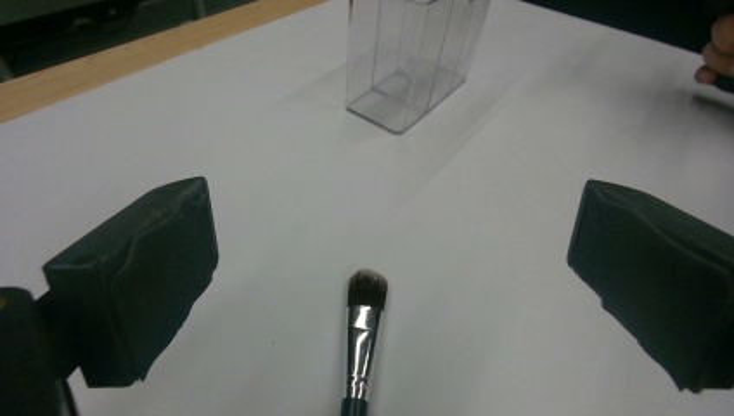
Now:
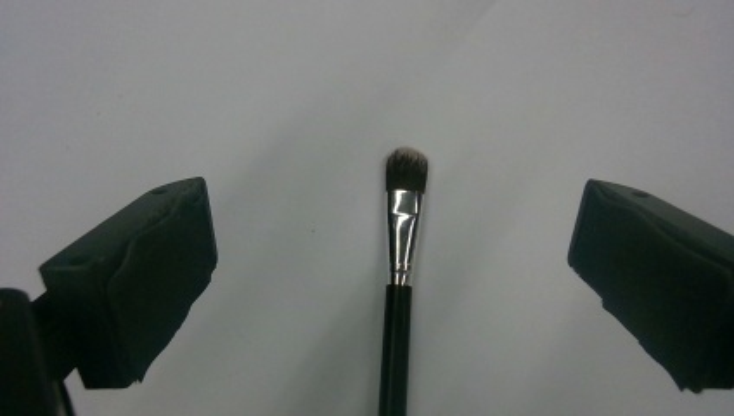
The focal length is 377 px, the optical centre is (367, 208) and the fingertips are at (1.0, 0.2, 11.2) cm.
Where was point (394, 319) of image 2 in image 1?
out of view
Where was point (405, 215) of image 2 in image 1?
[365, 330]
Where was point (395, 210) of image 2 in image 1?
[355, 324]
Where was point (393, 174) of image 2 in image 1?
[355, 291]
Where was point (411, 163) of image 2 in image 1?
[371, 283]
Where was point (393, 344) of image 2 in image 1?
out of view
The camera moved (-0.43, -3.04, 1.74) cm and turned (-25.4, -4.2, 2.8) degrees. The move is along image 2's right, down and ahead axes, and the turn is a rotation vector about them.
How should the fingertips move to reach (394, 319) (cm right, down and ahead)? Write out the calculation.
Match in image 1: out of view, so can't triangulate
Depth by eye ≈ 16.8 cm
Right of the camera = (x - centre x) · depth / focal length = (394 - 367) · 16.8 / 377 = 1.2 cm
Down from the camera = (y - centre y) · depth / focal length = (319 - 208) · 16.8 / 377 = 4.9 cm
From the fingertips = (right, down, depth) - fingertips = (1.2, 4.9, 16.8) - (1.0, 0.2, 11.2) = (0.2, 4.7, 5.6) cm
Between the fingers? no
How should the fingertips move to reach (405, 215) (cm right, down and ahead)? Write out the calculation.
Match in image 1: (365, 330)
Lens distortion: small
Corrected for the turn = (365, 330) rotated by (25.4, 4.2, -2.8) degrees = (394, 158)
Parallax in y = 158 - 215 = -57 px
Pixels from centre = 158 - 208 = -50 px
Depth = (focal length · move down - pixels from centre · move ahead) / parallax = (377 · (-3.04) - (-50) · 1.74) / (-57) = (-1146.08 - (-87)) / (-57) = -1059.08 / (-57) = 18.6 cm
Right of the camera = (x - centre x) · depth / focal length = (405 - 367) · 18.6 / 377 = 1.9 cm
Down from the camera = (y - centre y) · depth / focal length = (215 - 208) · 18.6 / 377 = 0.3 cm
From the fingertips = (right, down, depth) - fingertips = (1.9, 0.3, 18.6) - (1.0, 0.2, 11.2) = (0.9, 0.1, 7.4) cm
Between the fingers? no
